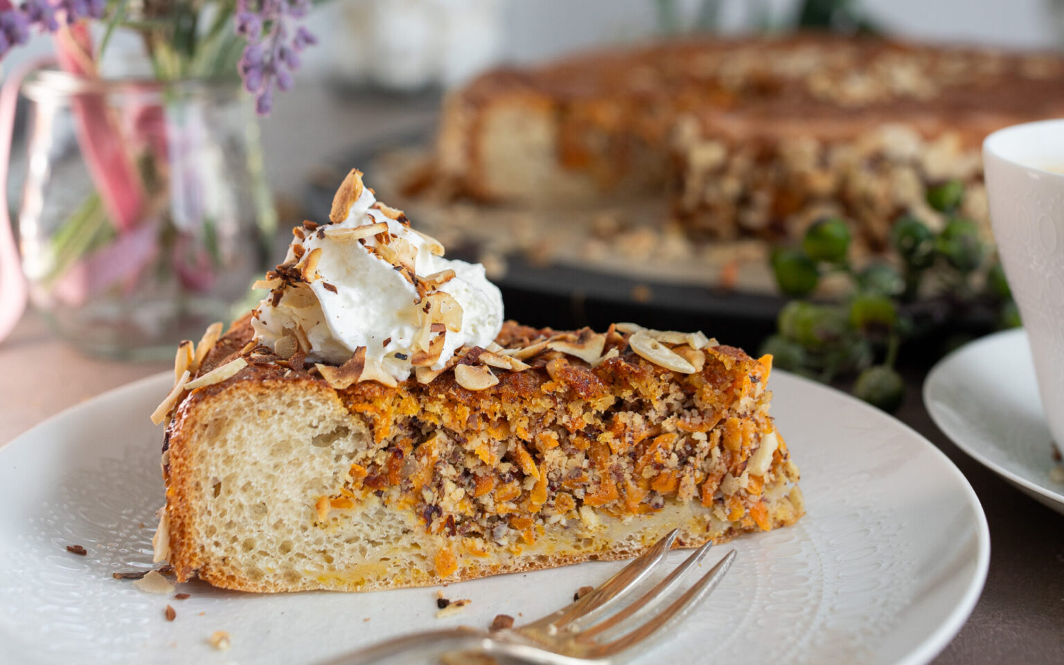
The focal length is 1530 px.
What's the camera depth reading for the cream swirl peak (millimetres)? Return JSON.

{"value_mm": 292}

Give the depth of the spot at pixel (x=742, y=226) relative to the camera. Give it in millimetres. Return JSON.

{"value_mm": 510}

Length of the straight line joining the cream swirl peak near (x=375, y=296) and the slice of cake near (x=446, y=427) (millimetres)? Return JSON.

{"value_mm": 28}

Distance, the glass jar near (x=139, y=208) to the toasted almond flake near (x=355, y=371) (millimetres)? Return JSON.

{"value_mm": 122}

